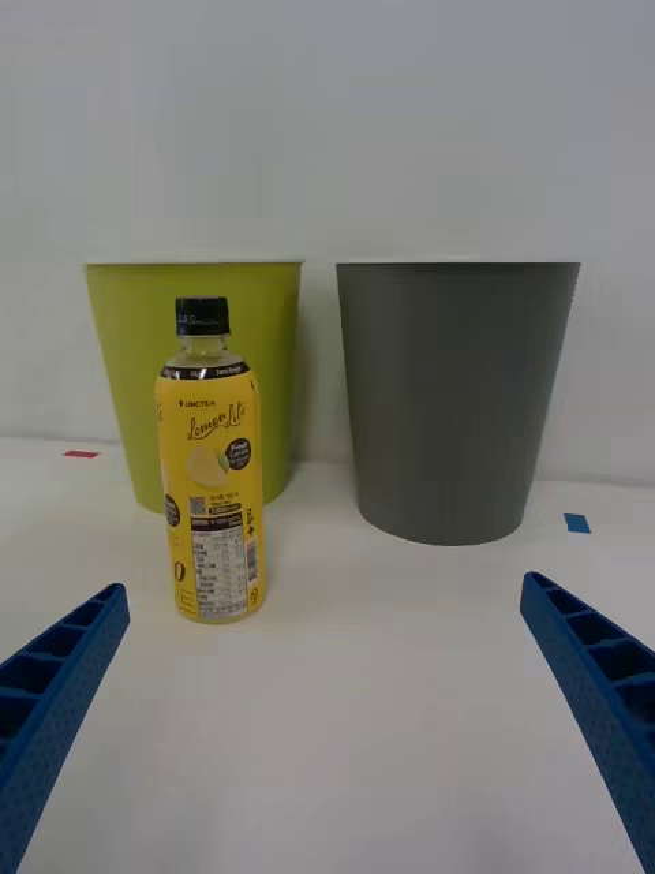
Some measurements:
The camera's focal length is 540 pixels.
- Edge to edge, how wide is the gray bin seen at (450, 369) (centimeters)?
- 16.3 cm.
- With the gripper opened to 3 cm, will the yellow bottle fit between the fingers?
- Nope.
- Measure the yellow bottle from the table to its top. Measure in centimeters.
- 20.3 cm.
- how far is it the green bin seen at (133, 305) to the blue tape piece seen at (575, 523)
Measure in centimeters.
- 42.9 cm.
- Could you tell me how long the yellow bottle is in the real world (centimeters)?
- 20.7 cm.
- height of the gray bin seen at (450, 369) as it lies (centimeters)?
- 22.2 cm.
